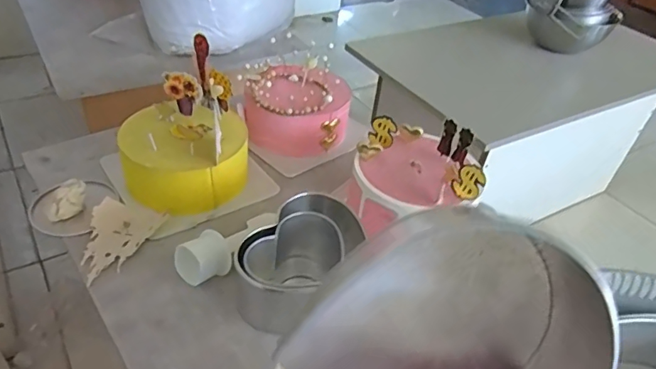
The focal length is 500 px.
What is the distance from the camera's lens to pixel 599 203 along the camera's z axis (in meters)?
1.590

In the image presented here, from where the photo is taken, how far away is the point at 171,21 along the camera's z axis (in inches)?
41.25

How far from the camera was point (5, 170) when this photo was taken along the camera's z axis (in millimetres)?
1421

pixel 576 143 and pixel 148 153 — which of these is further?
pixel 576 143

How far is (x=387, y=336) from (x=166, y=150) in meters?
0.453

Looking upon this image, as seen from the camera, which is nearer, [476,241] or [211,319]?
[476,241]

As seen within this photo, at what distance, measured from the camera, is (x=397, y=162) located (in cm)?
73.5

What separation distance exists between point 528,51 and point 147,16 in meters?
0.988

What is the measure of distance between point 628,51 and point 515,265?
1.286 meters

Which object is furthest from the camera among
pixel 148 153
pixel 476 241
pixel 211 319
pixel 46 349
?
pixel 46 349

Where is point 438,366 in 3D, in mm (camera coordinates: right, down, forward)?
(73, 121, 328)

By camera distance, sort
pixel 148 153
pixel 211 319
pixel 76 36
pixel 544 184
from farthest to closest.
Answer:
pixel 544 184, pixel 76 36, pixel 148 153, pixel 211 319

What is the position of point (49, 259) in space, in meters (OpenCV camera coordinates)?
(-0.681, 0.184, 1.191)

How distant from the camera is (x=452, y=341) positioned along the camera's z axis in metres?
0.326

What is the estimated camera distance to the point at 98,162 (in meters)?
0.787

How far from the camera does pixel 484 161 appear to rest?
1.070 meters

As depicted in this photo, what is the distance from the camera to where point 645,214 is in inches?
60.87

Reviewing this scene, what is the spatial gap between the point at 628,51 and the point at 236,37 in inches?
40.02

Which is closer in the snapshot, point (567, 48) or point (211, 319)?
point (211, 319)

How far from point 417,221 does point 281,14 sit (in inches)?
36.78

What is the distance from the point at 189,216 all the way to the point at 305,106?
0.244 m

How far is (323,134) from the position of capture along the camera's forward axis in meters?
0.811

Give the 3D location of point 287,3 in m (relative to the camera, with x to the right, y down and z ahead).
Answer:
(-0.092, -0.409, 1.138)
